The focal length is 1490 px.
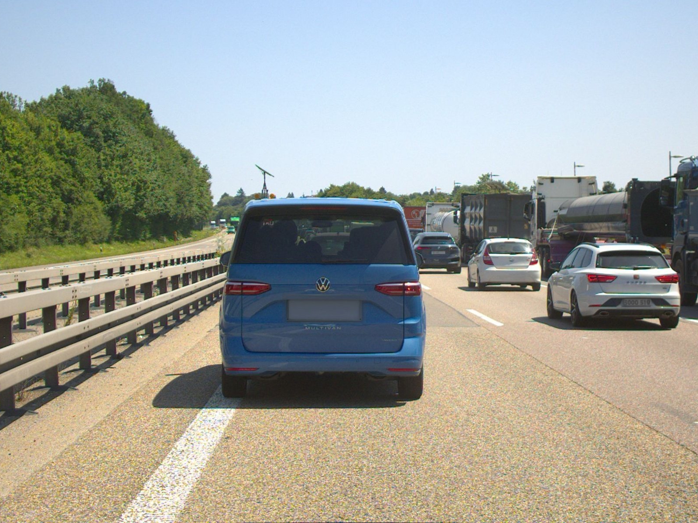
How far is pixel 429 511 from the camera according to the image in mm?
8404

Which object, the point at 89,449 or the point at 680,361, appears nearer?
the point at 89,449

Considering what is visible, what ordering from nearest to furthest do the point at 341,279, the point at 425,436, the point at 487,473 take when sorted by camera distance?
1. the point at 487,473
2. the point at 425,436
3. the point at 341,279

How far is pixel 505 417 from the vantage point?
12.8 meters

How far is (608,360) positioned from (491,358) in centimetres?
144

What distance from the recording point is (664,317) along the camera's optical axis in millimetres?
24396

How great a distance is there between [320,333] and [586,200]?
41477 millimetres

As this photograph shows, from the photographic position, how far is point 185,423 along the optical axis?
1218 centimetres

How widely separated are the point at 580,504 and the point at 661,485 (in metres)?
0.89

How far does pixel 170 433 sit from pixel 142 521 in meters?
3.50

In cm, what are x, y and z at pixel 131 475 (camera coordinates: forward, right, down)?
(954, -139, 136)

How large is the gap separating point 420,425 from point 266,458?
6.94ft

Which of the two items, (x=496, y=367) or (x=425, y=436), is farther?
(x=496, y=367)

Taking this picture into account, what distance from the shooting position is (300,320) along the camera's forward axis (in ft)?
42.6

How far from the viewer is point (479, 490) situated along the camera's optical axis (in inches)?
358

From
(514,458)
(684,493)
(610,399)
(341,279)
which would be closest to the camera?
(684,493)

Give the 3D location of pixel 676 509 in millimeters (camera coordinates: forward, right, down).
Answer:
(8510, 1860, 1401)

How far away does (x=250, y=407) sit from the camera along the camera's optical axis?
43.9 ft

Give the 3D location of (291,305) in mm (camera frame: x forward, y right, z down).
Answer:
(13031, -504, 380)

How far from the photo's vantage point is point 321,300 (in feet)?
42.5

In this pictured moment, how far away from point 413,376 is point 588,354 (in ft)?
22.9

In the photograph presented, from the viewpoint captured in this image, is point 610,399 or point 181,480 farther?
point 610,399

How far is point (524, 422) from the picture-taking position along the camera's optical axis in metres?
12.4
